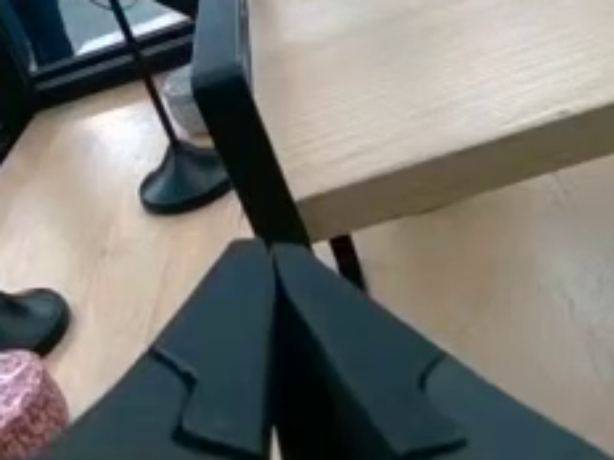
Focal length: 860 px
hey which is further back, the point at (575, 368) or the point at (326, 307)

the point at (575, 368)

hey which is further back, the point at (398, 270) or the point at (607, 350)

the point at (398, 270)

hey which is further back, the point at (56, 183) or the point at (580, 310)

the point at (56, 183)

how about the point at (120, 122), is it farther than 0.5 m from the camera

yes

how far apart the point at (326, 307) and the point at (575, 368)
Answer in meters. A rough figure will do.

0.25 m

